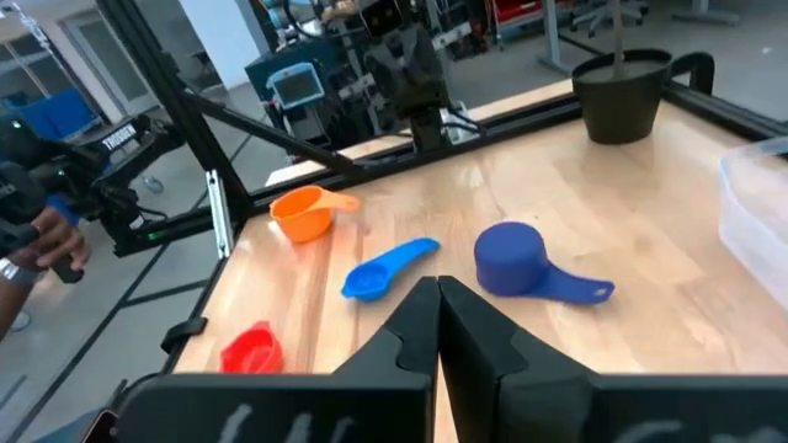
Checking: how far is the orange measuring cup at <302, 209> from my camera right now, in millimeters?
596
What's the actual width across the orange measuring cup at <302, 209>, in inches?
3.7
